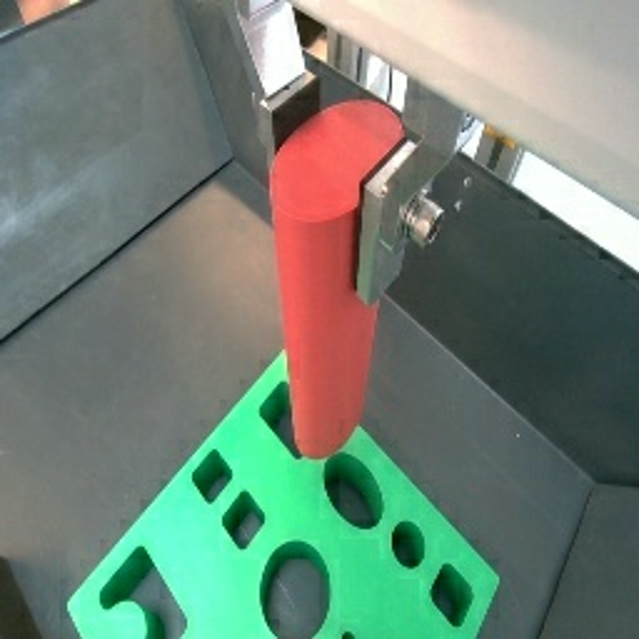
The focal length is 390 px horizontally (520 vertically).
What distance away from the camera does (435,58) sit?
0.074m

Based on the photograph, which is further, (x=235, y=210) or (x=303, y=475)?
(x=235, y=210)

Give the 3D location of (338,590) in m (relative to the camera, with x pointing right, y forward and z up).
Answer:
(0.020, 0.293, -0.154)

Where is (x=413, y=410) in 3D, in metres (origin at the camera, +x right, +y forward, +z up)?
(0.107, 0.414, -0.073)

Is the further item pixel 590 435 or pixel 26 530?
pixel 590 435

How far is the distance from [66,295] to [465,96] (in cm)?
51.3

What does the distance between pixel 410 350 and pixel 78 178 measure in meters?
0.417

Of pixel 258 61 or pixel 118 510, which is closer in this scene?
pixel 258 61

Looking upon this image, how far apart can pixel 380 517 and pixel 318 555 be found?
0.057 m

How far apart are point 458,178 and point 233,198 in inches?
12.12

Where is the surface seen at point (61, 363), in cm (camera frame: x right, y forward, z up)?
(-27.8, 42.7, -3.6)

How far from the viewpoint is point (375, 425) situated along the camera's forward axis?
40.5 centimetres

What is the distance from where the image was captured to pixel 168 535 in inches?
12.05

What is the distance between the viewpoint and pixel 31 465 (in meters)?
0.376

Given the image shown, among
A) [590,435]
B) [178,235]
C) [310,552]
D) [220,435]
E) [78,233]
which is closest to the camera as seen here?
[310,552]

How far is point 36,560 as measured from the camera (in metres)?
0.340

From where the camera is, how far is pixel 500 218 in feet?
1.182

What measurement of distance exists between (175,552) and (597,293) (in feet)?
1.250

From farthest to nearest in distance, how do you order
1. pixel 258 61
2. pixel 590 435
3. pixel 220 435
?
pixel 590 435 → pixel 220 435 → pixel 258 61

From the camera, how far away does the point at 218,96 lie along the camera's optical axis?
0.542m

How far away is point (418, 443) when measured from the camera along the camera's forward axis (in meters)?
0.398

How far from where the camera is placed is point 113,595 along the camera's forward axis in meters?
0.302

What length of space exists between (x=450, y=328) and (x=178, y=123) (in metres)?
0.404
